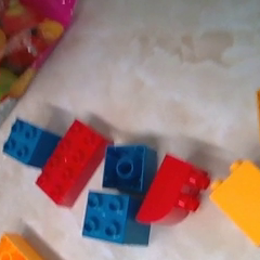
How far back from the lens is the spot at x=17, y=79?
I'd estimate 37.2 centimetres.
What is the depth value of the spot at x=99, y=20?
It's about 37.4 centimetres away.
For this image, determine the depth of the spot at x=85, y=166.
It's 32.5 centimetres away.
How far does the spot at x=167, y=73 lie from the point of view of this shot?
Around 33.0 centimetres.
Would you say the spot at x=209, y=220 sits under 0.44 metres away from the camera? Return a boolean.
True
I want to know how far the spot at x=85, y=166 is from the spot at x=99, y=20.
Around 13.2 centimetres.
